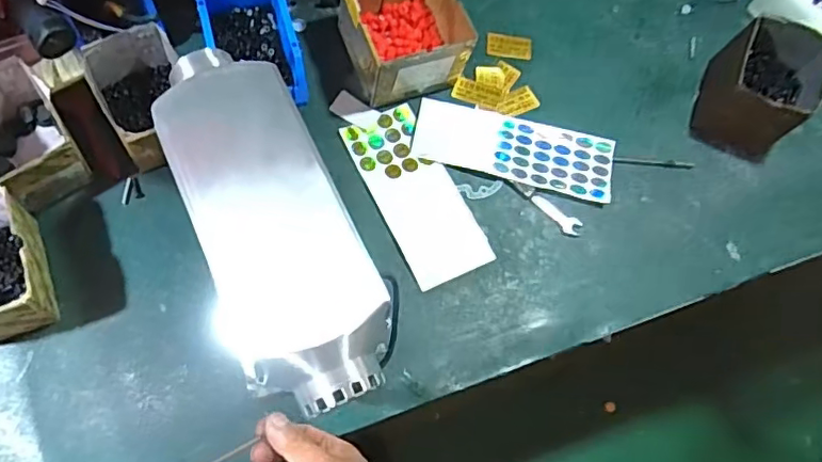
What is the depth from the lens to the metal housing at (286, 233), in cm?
57.3
